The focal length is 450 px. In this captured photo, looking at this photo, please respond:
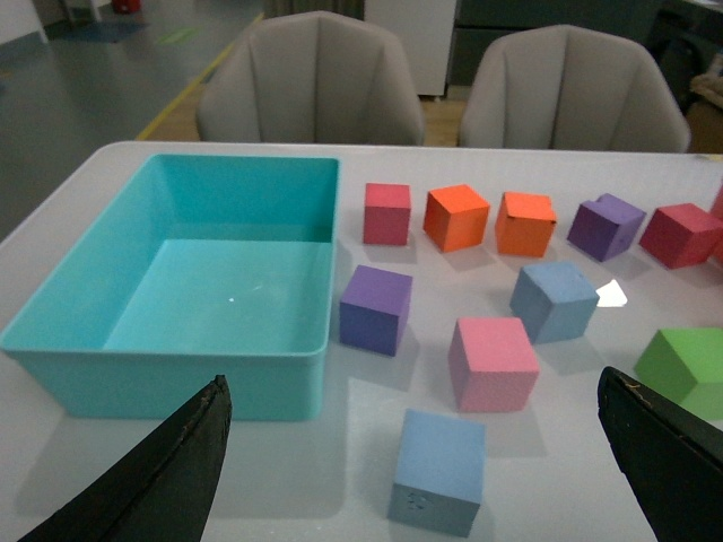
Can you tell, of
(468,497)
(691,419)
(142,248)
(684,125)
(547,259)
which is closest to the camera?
(691,419)

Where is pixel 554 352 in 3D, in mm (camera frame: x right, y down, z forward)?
(200, 78, 467)

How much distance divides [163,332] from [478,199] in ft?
1.337

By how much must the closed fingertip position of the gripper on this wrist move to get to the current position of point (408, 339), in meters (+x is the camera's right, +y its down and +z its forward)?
(0.040, 0.044, 0.375)

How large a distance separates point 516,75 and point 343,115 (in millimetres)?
386

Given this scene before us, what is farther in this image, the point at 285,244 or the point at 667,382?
the point at 285,244

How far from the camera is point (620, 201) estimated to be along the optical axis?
59.2 cm

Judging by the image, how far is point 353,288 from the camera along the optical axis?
43.9 centimetres

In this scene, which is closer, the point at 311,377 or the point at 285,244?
the point at 311,377

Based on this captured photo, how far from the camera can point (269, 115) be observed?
101.8 centimetres

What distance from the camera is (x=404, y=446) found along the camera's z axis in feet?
1.034

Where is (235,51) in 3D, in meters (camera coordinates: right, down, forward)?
(-0.268, -0.481, 0.953)

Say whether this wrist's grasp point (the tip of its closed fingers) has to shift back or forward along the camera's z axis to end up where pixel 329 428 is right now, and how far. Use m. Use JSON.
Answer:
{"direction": "forward", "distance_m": 0.292}

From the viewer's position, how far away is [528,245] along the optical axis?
1.899 feet

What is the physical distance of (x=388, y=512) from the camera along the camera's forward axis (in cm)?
33.2

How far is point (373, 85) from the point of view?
37.50 inches

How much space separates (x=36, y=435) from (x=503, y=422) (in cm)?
40.5

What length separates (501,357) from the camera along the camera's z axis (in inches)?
14.86

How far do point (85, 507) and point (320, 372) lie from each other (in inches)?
11.29

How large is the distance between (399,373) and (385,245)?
21.1cm

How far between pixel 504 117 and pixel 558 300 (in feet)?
2.247

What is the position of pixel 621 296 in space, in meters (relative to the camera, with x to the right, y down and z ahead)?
(0.315, 0.023, 0.542)

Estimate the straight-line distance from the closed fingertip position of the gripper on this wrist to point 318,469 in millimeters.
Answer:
300

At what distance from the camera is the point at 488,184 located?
751mm

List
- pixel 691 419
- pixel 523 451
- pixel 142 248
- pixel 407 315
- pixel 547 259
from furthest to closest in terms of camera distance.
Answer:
pixel 547 259 > pixel 142 248 > pixel 407 315 > pixel 523 451 > pixel 691 419

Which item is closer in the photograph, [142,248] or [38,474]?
[38,474]

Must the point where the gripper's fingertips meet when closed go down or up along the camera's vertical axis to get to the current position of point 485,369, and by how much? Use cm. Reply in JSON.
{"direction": "down", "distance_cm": 5.4}
